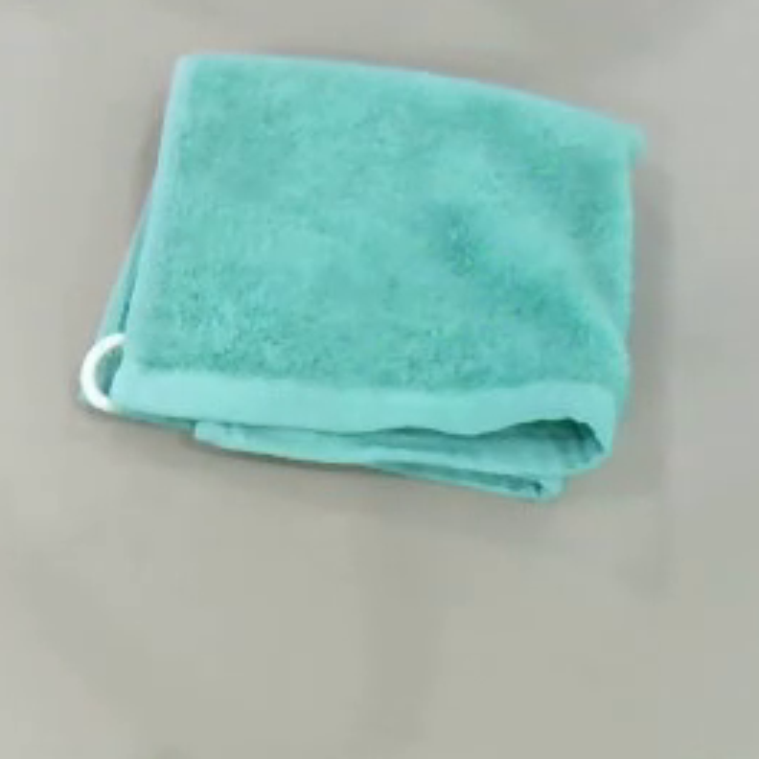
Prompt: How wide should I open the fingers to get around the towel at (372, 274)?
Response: My estimate is 19.7 cm.

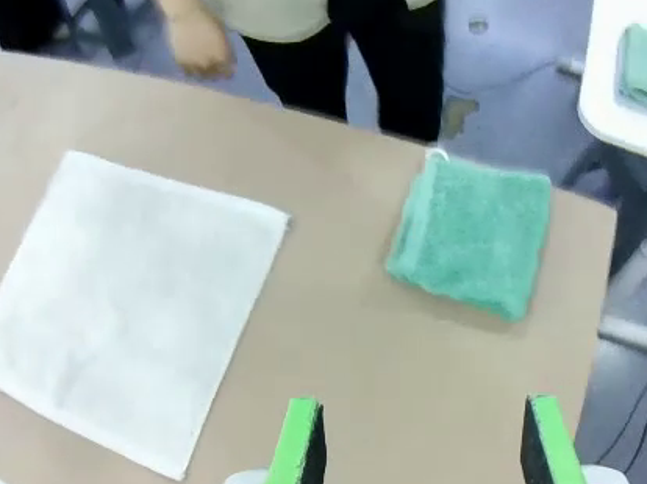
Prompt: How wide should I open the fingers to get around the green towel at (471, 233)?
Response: My estimate is 17.1 cm.

